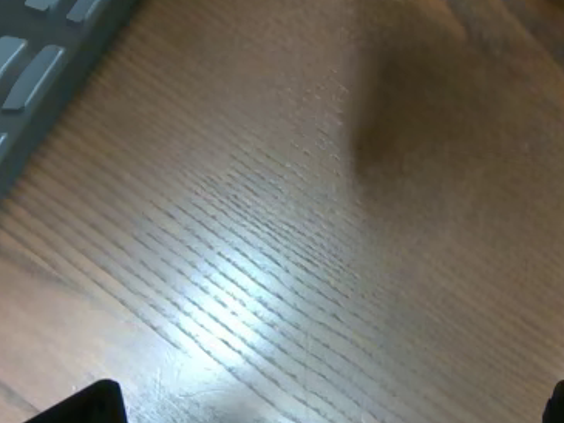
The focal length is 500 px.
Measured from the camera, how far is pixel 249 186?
0.218 metres

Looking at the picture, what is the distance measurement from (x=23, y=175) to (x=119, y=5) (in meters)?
0.087

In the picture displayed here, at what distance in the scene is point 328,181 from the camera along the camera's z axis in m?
0.213

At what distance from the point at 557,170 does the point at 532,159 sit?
1.1 cm

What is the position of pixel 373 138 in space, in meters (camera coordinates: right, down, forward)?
(0.038, -0.030, 0.207)

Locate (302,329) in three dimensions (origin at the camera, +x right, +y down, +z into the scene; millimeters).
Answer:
(9, 53, 224)

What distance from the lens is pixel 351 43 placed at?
8.02 inches

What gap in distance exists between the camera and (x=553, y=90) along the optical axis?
0.194 m

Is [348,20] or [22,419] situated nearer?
[348,20]

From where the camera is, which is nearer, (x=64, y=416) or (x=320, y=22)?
(x=64, y=416)

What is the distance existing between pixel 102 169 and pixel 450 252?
15.5 centimetres

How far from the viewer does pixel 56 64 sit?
0.604 feet

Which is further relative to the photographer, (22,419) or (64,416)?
(22,419)

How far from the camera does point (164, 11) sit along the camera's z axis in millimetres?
214

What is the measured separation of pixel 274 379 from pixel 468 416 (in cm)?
9.1

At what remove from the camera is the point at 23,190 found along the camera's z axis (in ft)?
0.770

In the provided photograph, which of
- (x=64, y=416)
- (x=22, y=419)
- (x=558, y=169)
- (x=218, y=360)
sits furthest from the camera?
(x=22, y=419)

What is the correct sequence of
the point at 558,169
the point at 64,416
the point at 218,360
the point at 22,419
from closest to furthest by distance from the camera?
the point at 64,416 → the point at 558,169 → the point at 218,360 → the point at 22,419

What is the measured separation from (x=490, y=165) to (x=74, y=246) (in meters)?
0.185

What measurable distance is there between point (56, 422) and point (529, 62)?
199mm

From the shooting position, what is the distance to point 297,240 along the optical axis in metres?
0.218

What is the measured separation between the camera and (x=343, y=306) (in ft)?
0.720

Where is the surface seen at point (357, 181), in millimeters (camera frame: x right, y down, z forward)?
(32, -13, 211)
